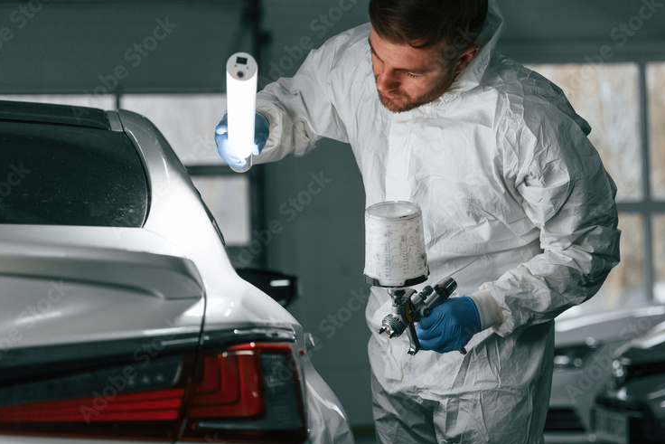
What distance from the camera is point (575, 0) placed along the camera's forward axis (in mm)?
5981

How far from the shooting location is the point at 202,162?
19.5 ft

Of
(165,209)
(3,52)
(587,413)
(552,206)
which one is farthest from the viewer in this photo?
(3,52)

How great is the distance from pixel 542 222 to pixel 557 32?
15.6 ft

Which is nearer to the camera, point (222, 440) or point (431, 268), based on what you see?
point (222, 440)

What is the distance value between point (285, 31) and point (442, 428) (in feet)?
14.9

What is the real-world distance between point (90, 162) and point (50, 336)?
17.5 inches

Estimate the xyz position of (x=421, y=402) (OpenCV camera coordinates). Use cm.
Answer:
(18, 37, 168)

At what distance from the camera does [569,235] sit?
1572mm

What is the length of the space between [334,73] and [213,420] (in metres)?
0.98

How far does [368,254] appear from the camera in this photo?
1.38 m

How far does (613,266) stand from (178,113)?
4.65 m

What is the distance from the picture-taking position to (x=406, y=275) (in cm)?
136

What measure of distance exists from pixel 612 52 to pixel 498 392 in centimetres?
496

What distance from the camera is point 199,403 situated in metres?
1.03

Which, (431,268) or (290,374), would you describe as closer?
(290,374)

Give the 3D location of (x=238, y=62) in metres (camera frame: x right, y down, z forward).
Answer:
(-0.16, -0.27, 1.40)

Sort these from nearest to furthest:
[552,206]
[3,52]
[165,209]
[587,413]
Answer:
[165,209]
[552,206]
[587,413]
[3,52]

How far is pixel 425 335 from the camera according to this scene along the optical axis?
4.83 feet

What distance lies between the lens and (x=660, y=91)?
6.01 metres

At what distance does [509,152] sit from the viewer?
1.57 m

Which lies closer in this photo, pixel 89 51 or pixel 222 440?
pixel 222 440

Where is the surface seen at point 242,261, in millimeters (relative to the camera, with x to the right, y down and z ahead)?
(-630, 279, 5834)
